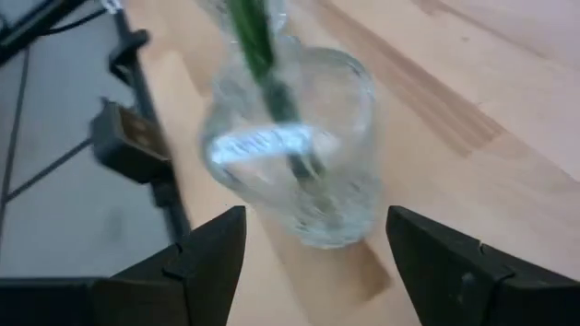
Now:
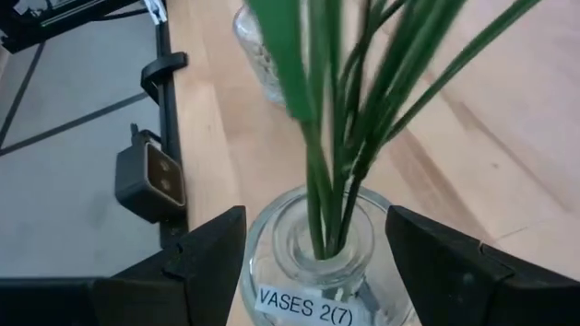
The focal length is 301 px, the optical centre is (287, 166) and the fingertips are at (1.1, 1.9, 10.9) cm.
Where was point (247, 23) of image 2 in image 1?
out of view
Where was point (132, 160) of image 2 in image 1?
[105, 124]
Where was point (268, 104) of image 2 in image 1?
[229, 46]
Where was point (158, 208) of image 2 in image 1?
[143, 168]
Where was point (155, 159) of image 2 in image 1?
[129, 121]
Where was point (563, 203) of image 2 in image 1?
[535, 51]
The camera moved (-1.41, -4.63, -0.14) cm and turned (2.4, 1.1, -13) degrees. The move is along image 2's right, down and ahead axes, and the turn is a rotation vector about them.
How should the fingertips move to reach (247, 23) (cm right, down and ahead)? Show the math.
In image 1: out of view, so can't triangulate
Depth by eye ≈ 22.7 cm
Right of the camera = (x - centre x) * depth / focal length = (247 - 287) * 22.7 / 301 = -3.0 cm
Down from the camera = (y - centre y) * depth / focal length = (23 - 166) * 22.7 / 301 = -10.8 cm
Offset = (right, down, depth) - fingertips = (-3.0, -10.8, 22.7) - (1.1, 1.9, 10.9) = (-4.1, -12.7, 11.8) cm
Is that point where the fingertips would close? no
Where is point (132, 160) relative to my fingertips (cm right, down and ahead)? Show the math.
In image 1: (105, 124)
Lens distortion: small
Corrected for the turn = (105, 124) rotated by (-2.4, -1.1, 13) degrees = (111, 96)
Disparity in y = 96 - 160 = -64 px
Pixels from centre = 96 - 166 = -70 px
Depth = (focal length * move down - pixels from centre * move ahead) / disparity = (301 * (-4.63) - (-70) * (-0.14)) / (-64) = (-1393.63 - 9.8) / (-64) = -1403.43 / (-64) = 21.9 cm
Right of the camera = (x - centre x) * depth / focal length = (132 - 287) * 21.9 / 301 = -11.3 cm
Down from the camera = (y - centre y) * depth / focal length = (160 - 166) * 21.9 / 301 = -0.4 cm
Offset = (right, down, depth) - fingertips = (-11.3, -0.4, 21.9) - (1.1, 1.9, 10.9) = (-12.4, -2.3, 11.0) cm
Is that point where the fingertips would close? no
